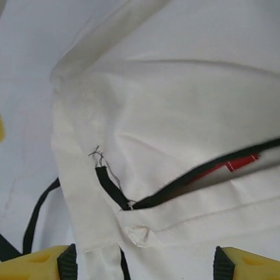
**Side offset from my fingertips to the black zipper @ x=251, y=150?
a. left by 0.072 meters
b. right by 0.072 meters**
b. right by 0.072 meters

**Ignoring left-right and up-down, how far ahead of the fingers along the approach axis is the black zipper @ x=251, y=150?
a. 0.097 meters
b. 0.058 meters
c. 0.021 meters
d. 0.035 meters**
a. 0.097 meters

